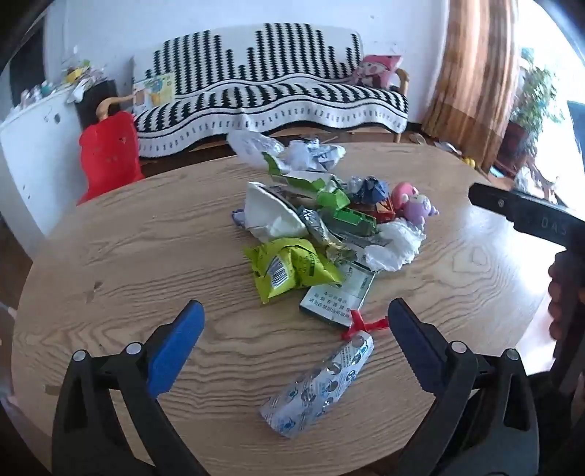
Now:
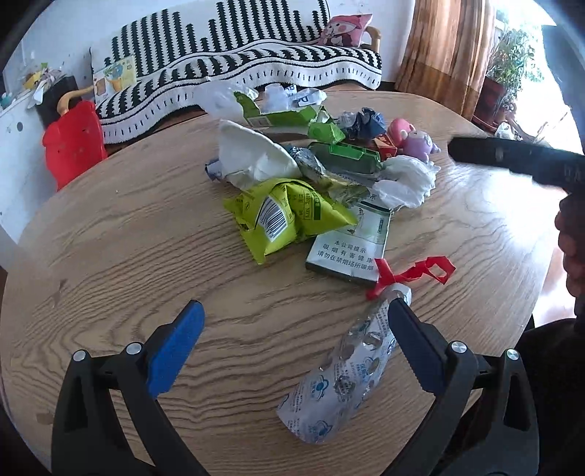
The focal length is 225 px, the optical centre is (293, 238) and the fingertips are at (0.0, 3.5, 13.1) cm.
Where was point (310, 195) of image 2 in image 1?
[308, 257]
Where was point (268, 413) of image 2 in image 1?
[254, 408]
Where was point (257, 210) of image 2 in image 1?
[267, 264]
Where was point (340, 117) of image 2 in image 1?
[348, 183]
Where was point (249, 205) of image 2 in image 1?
[263, 257]
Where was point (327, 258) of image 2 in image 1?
[315, 304]
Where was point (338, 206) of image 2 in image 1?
[330, 266]
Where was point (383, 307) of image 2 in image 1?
[347, 346]
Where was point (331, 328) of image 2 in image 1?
[310, 356]
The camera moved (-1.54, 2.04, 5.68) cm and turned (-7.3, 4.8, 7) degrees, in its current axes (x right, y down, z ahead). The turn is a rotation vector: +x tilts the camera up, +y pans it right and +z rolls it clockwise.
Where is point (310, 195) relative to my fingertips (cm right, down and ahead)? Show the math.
In image 1: (308, 257)
Lens distortion: small
With the camera's turn undone = (308, 257) rotated by (7.3, -4.8, -7) degrees = (290, 228)
Parallax in y = 228 - 195 = 33 px
Pixels from centre = 228 - 238 = -10 px
Depth = (focal length * move down - pixels from centre * move ahead) / parallax = (225 * 2.04 - (-10) * 5.68) / 33 = (459 - (-56.8)) / 33 = 515.8 / 33 = 15.6 cm
Right of the camera = (x - centre x) * depth / focal length = (310 - 293) * 15.6 / 225 = 1.2 cm
Down from the camera = (y - centre y) * depth / focal length = (195 - 238) * 15.6 / 225 = -3.0 cm
Offset = (right, down, depth) - fingertips = (1.2, -3.0, 15.6) - (0.0, 3.5, 13.1) = (1.2, -6.5, 2.5) cm
Is that point where the fingertips would close? no
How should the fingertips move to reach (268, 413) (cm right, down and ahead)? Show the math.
In image 1: (254, 408)
Lens distortion: too large to triangulate
Depth: about 11.3 cm
Right of the camera: about -1.6 cm
Down from the camera: about 11.3 cm
Offset = (right, down, depth) - fingertips = (-1.6, 11.3, 11.3) - (0.0, 3.5, 13.1) = (-1.6, 7.8, -1.8) cm
Is that point where the fingertips would close? no
